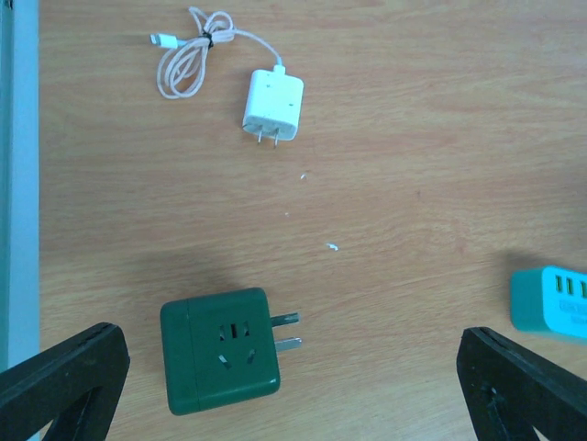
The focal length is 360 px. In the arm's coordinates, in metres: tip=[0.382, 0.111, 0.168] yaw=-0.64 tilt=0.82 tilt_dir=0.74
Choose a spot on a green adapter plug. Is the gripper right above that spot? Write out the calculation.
Green adapter plug: at (220, 349)
Where the gripper would land: (255, 346)
Gap right in the image ≈ -0.018 m
Gap up in the image ≈ -0.002 m
Image right, in the arm's axes = (cos(yaw), sin(yaw)) = (cos(-0.64), sin(-0.64)) = (0.802, -0.597)
Image up, in the arm's axes = (-sin(yaw), cos(yaw)) = (0.597, 0.802)
Move = gap right * image right + gap up * image up = -0.018 * (0.802, -0.597) + (-0.002) * (0.597, 0.802) = (-0.016, 0.009) m
New position = tip + move = (0.382, 0.111) + (-0.016, 0.009) = (0.366, 0.120) m
Distance to move = sqrt((-0.016)^2 + 0.009^2) = 0.018 m
Lined up (within 0.02 m)? 0.018 < 0.02, so yes
